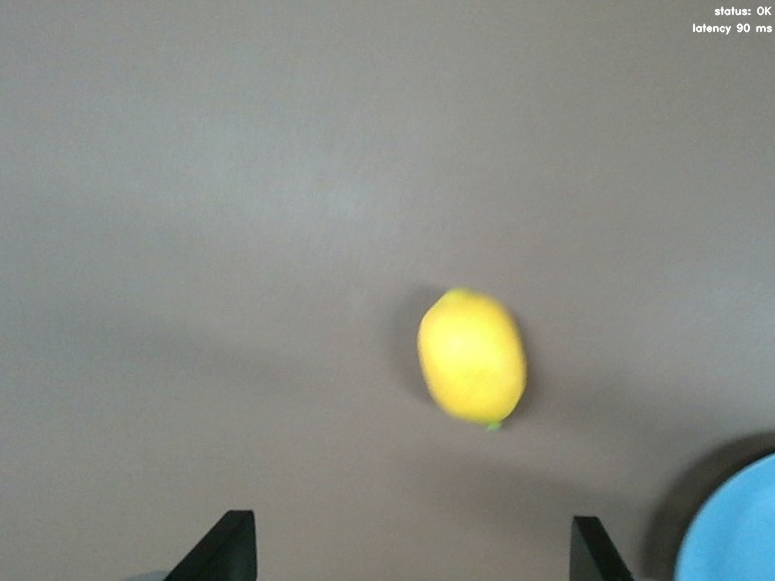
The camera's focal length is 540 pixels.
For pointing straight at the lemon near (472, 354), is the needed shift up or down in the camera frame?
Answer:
up
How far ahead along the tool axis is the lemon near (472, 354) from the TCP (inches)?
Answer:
6.2
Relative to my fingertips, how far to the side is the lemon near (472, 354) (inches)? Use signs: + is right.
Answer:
1.0
